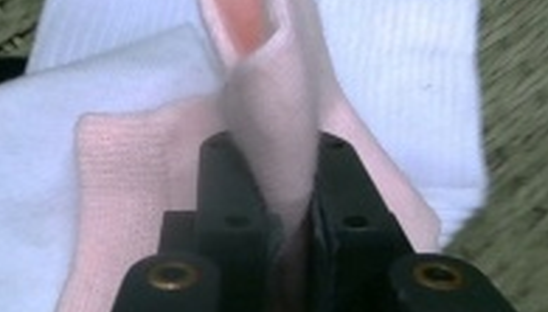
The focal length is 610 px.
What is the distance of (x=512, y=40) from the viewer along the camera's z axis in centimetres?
19.8

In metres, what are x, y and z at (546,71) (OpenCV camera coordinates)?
(0.084, -0.026, 0.199)

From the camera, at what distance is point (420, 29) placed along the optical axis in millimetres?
179

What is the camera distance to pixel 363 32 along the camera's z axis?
0.175 meters

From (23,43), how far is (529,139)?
15.2cm

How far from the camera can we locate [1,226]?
128 mm

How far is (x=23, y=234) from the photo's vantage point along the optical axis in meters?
0.128

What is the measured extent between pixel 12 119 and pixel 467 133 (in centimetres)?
12.3

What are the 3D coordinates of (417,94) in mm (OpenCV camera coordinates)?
(40, -18, 177)

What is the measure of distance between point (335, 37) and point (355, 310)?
0.105m

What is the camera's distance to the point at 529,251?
18.7 cm

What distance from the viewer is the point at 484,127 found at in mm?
189

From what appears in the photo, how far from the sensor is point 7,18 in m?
0.160

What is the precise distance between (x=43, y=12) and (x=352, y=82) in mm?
86

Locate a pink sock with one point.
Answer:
(268, 68)
